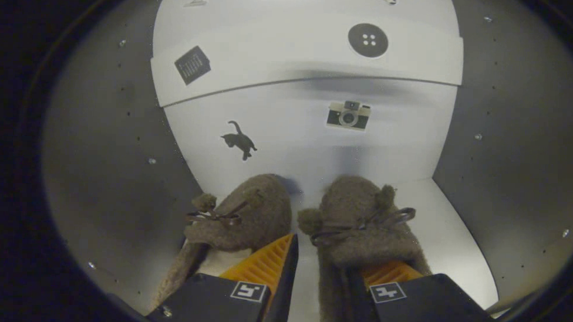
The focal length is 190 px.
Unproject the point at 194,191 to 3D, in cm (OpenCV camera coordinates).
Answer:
(-12.5, 4.6, 23.0)

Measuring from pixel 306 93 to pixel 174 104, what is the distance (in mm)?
133

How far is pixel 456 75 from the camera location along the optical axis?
0.114 meters

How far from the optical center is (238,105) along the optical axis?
0.161m

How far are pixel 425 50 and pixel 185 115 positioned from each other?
0.794 feet

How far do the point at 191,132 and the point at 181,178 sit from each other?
6.7 centimetres

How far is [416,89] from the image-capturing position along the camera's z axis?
13.5 cm

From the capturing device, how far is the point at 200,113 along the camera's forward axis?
6.56 inches

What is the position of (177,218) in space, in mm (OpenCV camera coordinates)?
(-132, 75, 184)

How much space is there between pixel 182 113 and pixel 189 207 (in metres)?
0.132

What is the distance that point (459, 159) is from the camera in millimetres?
149

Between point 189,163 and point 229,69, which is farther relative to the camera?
point 189,163

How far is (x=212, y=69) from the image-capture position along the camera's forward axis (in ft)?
0.456

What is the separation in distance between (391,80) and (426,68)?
0.043 m

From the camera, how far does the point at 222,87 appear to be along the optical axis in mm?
149

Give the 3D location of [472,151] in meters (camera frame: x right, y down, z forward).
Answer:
(0.194, -0.012, 0.126)

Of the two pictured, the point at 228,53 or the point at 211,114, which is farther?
the point at 211,114

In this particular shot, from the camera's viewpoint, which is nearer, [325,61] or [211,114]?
[325,61]

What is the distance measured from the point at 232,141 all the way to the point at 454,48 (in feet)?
0.853

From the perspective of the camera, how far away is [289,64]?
135 millimetres

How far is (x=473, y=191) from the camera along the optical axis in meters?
0.124
